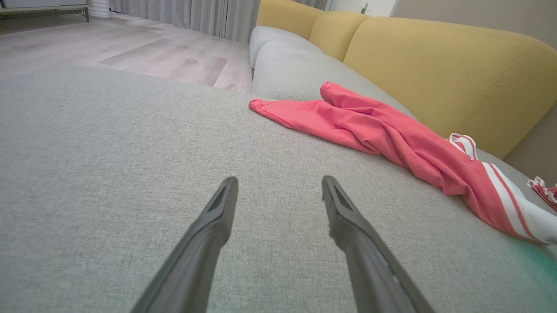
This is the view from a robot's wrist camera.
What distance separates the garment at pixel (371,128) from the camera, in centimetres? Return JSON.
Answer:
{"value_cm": 29.1}
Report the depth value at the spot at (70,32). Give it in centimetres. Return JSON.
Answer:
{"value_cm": 163.1}
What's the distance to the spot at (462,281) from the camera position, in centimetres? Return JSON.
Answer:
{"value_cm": 17.6}
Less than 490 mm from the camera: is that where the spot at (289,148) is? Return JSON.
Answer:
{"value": true}
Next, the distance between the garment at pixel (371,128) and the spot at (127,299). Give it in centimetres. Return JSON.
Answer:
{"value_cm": 30.3}
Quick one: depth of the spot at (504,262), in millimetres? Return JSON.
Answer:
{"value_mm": 204}
